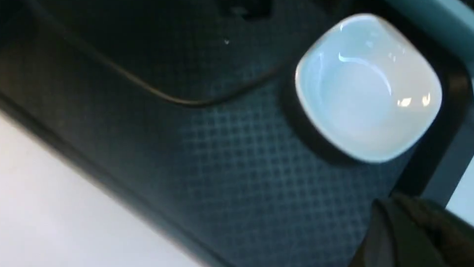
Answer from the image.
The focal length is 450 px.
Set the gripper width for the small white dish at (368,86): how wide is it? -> 12.9 centimetres
